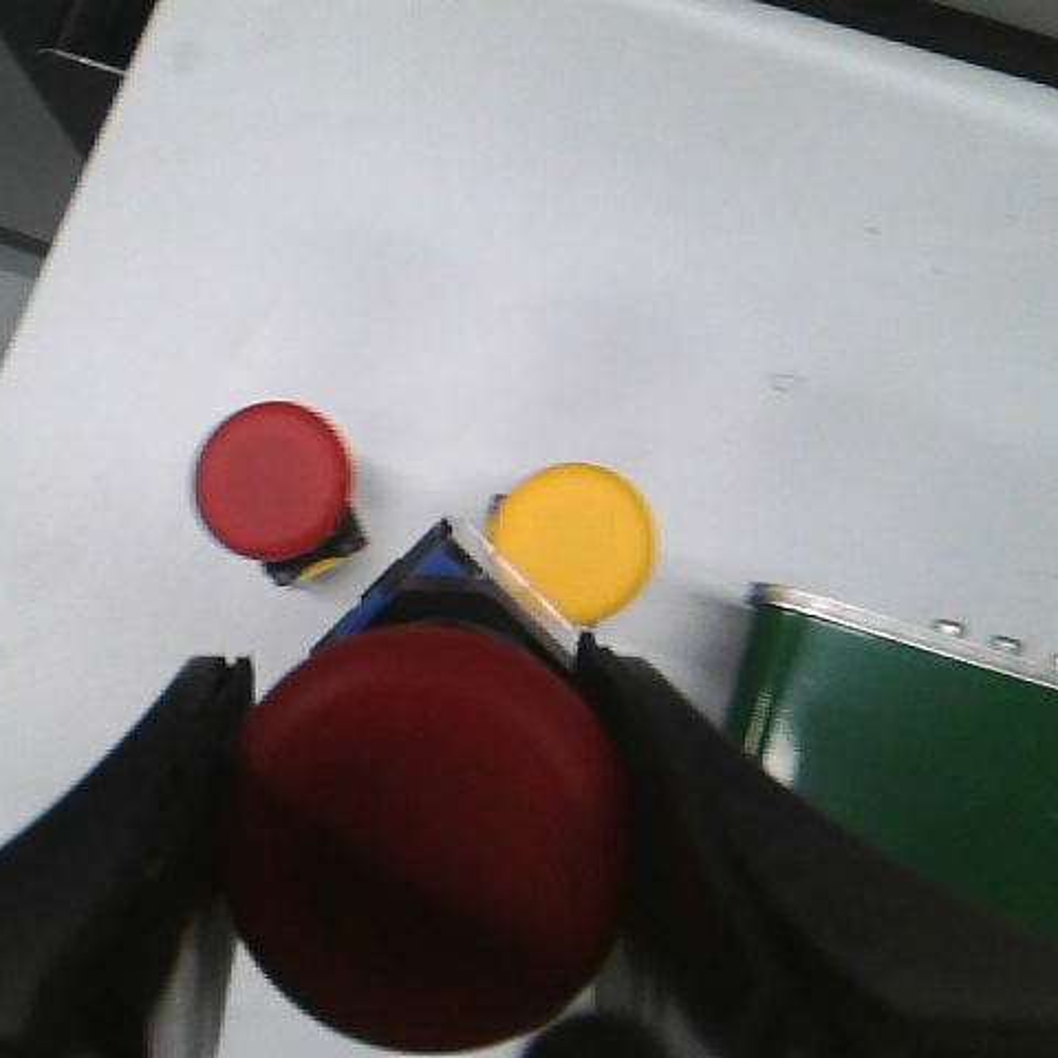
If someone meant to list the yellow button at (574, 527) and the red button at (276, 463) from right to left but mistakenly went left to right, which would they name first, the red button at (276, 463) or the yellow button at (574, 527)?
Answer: the red button
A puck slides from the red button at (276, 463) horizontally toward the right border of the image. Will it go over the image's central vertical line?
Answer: yes
